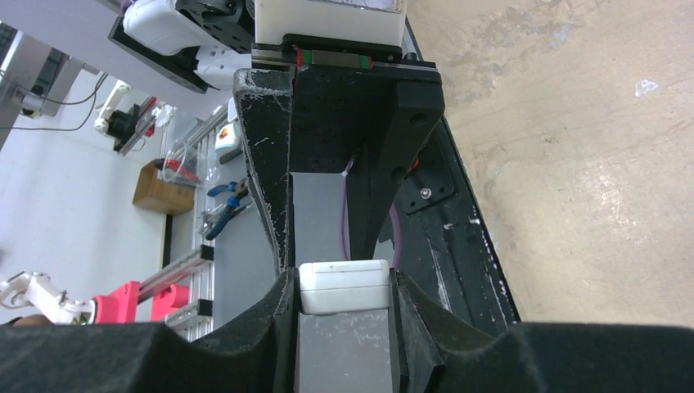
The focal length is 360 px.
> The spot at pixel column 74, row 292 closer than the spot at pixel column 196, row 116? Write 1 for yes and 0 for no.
0
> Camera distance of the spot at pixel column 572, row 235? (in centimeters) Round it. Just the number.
33
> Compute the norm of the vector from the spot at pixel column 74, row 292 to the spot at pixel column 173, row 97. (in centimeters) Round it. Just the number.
177
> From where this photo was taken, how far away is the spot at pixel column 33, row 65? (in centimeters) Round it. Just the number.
85
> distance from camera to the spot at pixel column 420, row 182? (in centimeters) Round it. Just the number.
44
